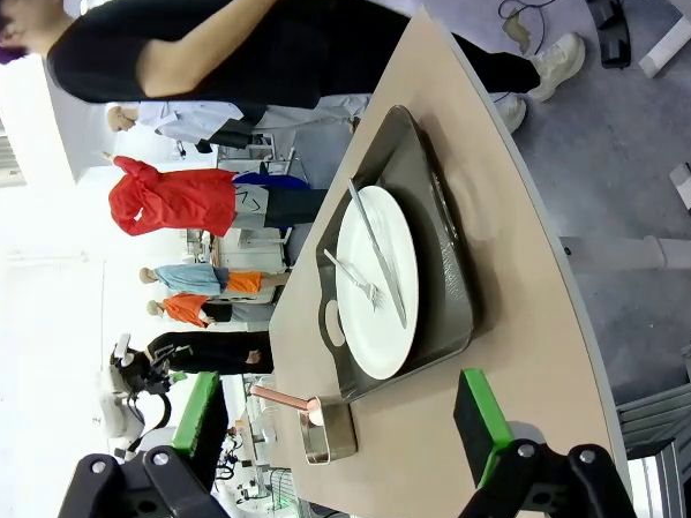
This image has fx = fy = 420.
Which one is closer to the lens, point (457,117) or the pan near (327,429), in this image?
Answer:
point (457,117)
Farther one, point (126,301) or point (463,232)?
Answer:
point (126,301)
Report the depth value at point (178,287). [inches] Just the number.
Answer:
161.8
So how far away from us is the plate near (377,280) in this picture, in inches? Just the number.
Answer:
22.4
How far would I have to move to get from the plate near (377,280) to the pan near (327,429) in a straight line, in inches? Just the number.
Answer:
11.3
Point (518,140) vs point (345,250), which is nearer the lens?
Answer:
point (345,250)
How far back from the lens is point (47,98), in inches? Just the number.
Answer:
113.5
